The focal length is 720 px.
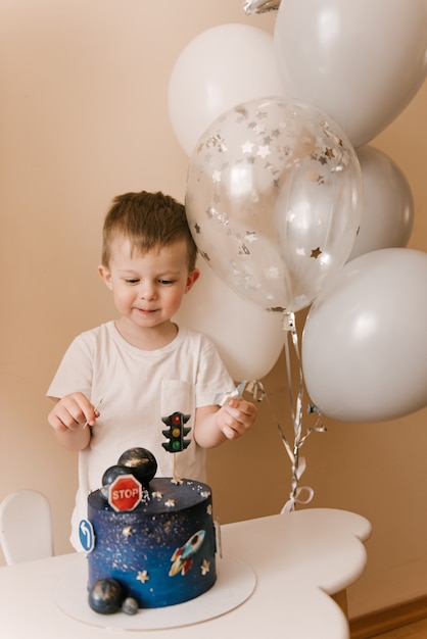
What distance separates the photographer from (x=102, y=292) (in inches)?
53.3

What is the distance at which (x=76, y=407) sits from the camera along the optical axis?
101cm

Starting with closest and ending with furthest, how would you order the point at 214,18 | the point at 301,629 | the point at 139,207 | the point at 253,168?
the point at 301,629
the point at 253,168
the point at 139,207
the point at 214,18

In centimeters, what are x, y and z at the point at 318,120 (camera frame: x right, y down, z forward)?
(15, -28, 103)

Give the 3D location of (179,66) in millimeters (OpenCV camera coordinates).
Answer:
(-58, -430, 1228)

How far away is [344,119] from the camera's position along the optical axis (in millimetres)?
1123

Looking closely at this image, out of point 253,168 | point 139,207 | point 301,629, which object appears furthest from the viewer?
point 139,207

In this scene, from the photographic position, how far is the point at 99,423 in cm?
120

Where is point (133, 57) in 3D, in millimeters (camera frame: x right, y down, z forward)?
(-152, -496, 1364)

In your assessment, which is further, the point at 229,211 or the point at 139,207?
the point at 139,207

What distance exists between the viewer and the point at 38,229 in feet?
4.22

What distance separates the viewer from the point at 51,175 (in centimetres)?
130

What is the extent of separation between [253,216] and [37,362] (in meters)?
0.52

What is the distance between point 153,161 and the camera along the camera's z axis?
139cm

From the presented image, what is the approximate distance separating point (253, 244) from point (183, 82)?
361mm

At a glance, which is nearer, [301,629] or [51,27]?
[301,629]

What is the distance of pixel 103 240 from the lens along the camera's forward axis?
127 cm

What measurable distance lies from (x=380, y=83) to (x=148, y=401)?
622 mm

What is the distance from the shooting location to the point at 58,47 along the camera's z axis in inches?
50.9

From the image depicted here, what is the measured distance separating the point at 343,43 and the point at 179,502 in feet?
2.25

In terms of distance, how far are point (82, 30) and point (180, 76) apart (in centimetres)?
24

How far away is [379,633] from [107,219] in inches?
46.5

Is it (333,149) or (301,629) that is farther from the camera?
(333,149)
